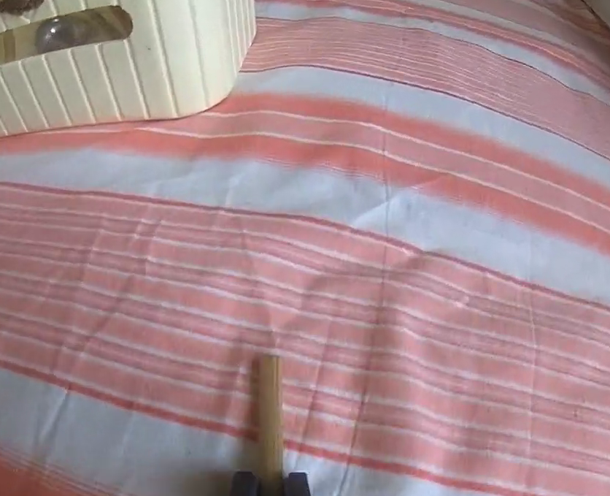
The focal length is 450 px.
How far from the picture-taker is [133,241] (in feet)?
0.534

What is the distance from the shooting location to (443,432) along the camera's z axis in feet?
0.402

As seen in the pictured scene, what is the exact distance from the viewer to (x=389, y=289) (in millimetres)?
153

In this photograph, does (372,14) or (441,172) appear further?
(372,14)

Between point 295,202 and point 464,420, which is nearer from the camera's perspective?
point 464,420

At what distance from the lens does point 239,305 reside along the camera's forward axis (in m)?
0.147

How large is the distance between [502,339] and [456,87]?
15.5cm

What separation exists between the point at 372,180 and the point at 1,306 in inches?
6.15

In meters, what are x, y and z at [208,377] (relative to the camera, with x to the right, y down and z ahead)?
(-0.030, 0.039, 0.131)

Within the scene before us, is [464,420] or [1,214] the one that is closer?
[464,420]

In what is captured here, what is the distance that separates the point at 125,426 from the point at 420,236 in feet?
0.407

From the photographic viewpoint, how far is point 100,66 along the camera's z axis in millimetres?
185

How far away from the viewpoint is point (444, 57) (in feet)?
0.838

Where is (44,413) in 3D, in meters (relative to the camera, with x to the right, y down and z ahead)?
(-0.085, 0.050, 0.120)

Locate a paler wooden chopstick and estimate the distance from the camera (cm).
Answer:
(267, 424), 12.3 cm

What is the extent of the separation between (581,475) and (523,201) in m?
0.117

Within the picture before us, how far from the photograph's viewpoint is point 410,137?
203 millimetres

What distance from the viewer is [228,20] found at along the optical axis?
0.203 meters
